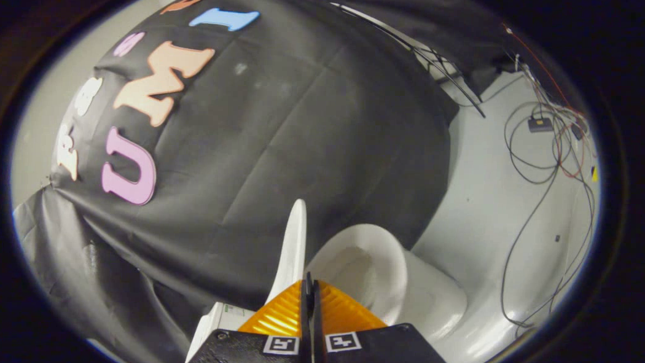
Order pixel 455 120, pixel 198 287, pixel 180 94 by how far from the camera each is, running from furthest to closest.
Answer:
pixel 455 120 → pixel 198 287 → pixel 180 94

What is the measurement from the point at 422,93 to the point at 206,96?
649mm

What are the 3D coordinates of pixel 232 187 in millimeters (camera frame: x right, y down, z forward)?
(-240, 14, 493)

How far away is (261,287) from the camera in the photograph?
1.861ft

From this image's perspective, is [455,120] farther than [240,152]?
Yes

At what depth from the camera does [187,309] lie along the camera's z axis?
0.409 m

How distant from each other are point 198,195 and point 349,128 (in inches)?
18.50

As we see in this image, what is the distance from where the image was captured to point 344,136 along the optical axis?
499 mm

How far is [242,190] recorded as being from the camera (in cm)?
49.7

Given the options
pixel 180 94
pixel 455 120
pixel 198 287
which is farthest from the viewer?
pixel 455 120

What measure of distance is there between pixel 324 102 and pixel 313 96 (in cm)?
3.5

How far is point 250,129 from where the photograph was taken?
1.541 ft

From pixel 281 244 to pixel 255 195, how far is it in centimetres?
18.4

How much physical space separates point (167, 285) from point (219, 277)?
0.237 meters

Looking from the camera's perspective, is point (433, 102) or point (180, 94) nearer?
point (180, 94)

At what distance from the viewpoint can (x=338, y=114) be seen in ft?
1.591

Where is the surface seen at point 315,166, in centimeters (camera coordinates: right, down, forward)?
(-1.8, -4.5, 50.5)

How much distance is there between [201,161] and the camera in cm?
47.0

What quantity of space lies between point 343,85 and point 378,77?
118mm

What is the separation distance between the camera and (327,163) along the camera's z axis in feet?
1.665

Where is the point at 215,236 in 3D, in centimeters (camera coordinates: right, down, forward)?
(-32.5, 18.9, 51.6)

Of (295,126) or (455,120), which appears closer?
(295,126)

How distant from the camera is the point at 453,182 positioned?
537 millimetres
